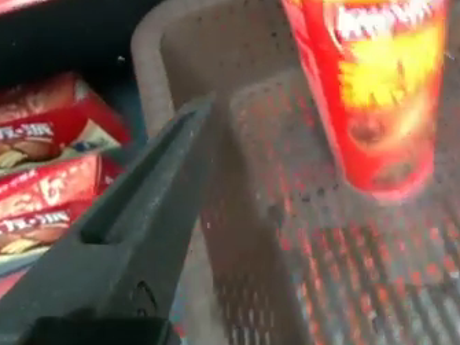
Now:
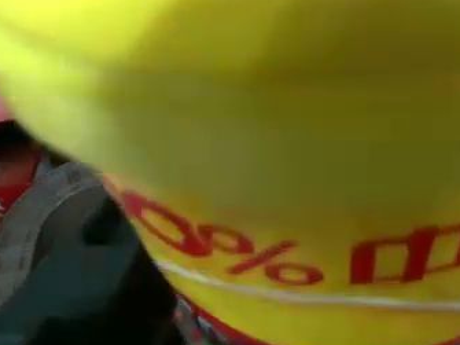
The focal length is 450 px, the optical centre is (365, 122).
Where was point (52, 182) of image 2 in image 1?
[150, 20]
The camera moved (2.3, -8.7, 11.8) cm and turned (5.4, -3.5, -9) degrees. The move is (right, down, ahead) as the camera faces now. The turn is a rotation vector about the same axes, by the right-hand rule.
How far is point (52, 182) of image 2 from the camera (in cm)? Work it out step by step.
In image 1: (150, 20)
Lens distortion: small
Corrected for the turn = (150, 20) rotated by (-5.4, 3.5, 9) degrees = (201, 37)
Parallax in x = 201 − 52 = 149 px
Pixels from centre = 201 − 365 = -164 px
Depth = (focal length × move right − pixels from centre × move ahead) ÷ parallax = (450 × 2.3 − (-164) × 11.8) ÷ 149 = (1035 − (-1935.2)) ÷ 149 = 2970.2 ÷ 149 = 19.9 cm
